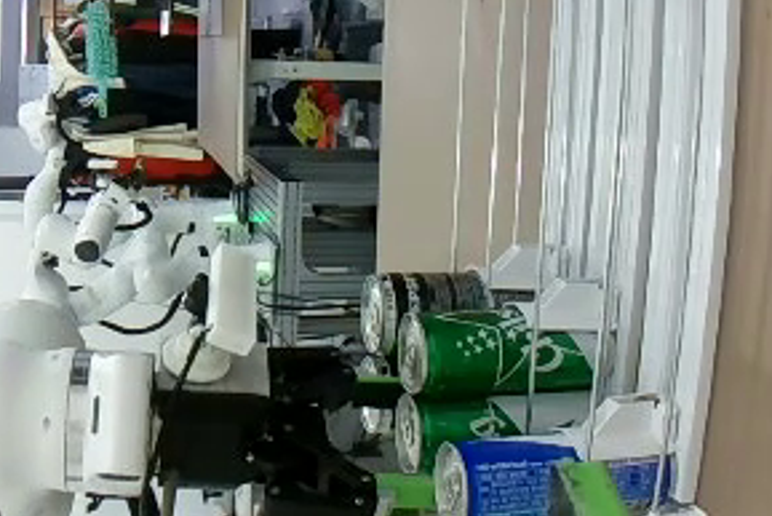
<question>What gripper opening do I need for the green can seen at x=458, y=354?</question>
<answer>Somewhere near 5.0 cm.</answer>
<question>How far does the camera sit from the green can seen at x=458, y=354?</question>
<answer>Roughly 57.3 cm.</answer>
